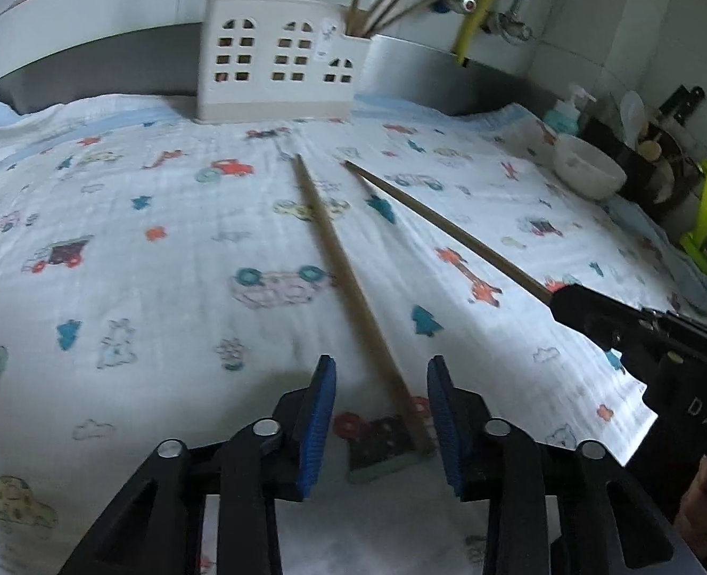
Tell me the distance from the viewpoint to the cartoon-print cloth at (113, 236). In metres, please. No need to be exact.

0.16 m

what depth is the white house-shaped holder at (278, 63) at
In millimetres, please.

276 mm

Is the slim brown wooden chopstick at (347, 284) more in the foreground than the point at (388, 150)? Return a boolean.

true

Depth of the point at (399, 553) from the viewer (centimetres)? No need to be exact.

8 cm

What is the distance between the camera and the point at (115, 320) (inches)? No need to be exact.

5 in

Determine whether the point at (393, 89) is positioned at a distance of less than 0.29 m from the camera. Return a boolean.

false

